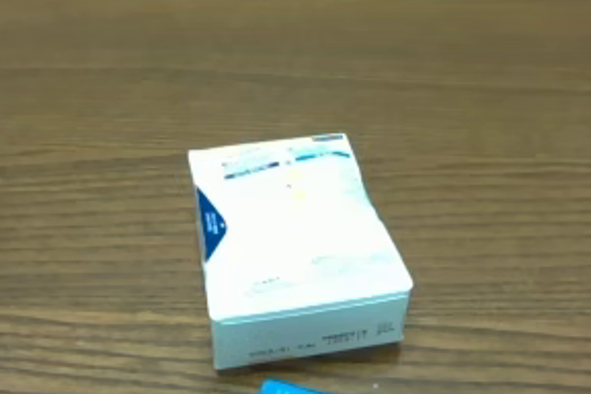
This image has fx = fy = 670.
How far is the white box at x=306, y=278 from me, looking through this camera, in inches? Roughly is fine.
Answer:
10 inches.
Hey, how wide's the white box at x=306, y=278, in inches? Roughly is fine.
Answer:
3 inches.
